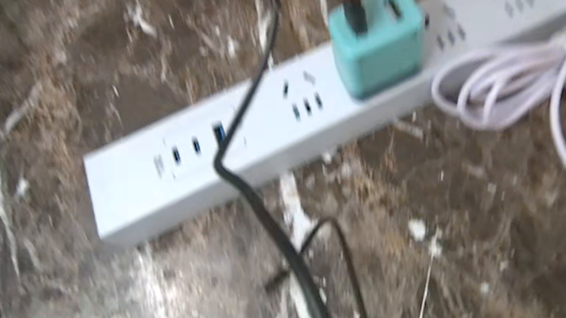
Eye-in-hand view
Q1. Does a 0.03 m opening suffice to grasp the teal adapter seen at (x=377, y=56) across its width? (yes/no)
A1. No.

Q2. Tell me the distance from the viewpoint to the teal adapter seen at (x=377, y=56). Report lengths in meters. Reply in plain English.
A2. 0.231 m.

Q3. How much distance lies between the teal adapter seen at (x=377, y=56) and the power strip seen at (x=152, y=178), point to point (meters)? Reply in plain English.
A3. I'd say 0.128 m.

